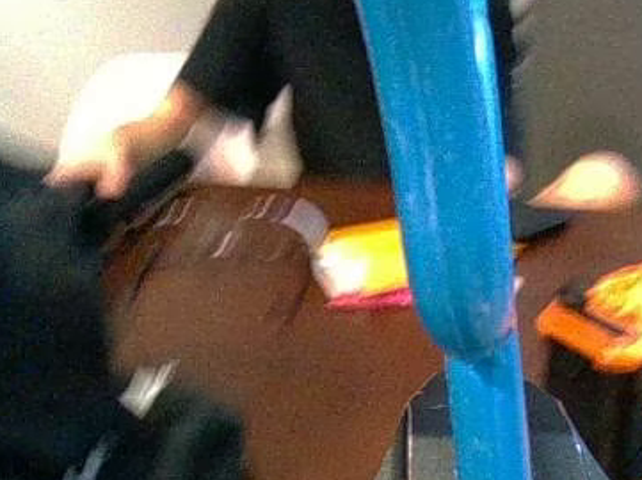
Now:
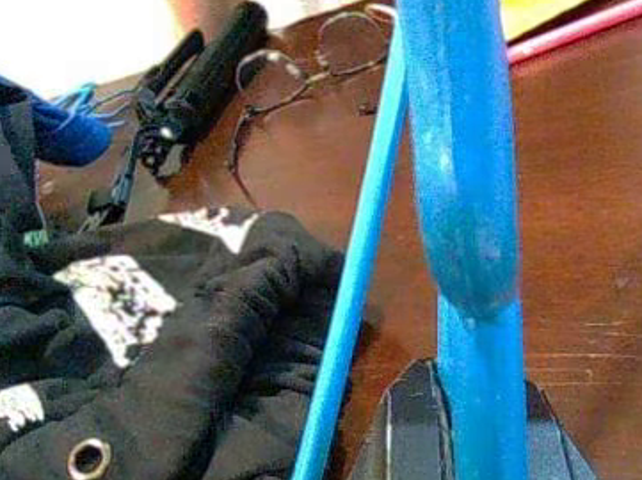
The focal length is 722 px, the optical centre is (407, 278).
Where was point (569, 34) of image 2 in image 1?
hidden
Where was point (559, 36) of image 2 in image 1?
hidden
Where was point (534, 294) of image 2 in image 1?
out of view
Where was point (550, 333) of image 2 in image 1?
out of view
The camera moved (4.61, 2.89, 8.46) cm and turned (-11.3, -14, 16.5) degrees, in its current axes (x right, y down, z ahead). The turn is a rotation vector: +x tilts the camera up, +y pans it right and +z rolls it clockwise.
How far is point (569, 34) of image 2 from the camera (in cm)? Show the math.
Same point in image 1: hidden, so can't triangulate
Estimated depth ≈ 38.9 cm
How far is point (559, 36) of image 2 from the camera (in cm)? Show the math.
Same point in image 1: hidden, so can't triangulate
Estimated depth ≈ 39.1 cm
